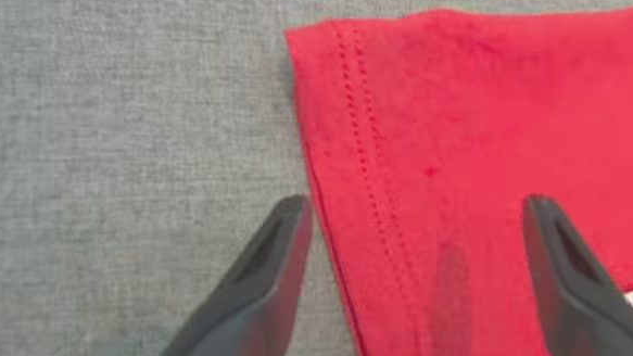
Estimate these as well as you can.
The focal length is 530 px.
Input: the spot at pixel x=293, y=207 vs the spot at pixel x=37, y=100, which is further away
Output: spot at pixel x=37, y=100
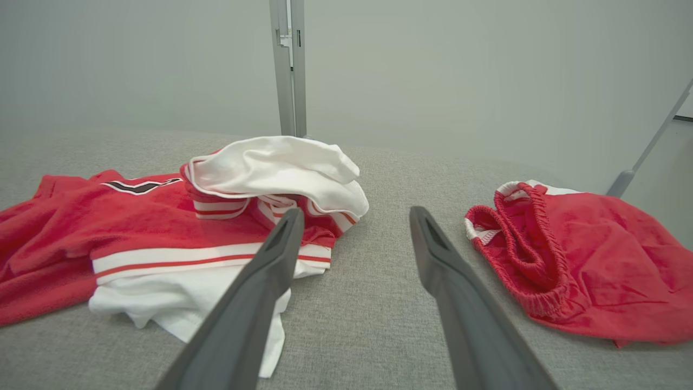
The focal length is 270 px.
Input: the spot at pixel x=616, y=49 vs the spot at pixel x=90, y=284, which is further away
Output: spot at pixel x=616, y=49
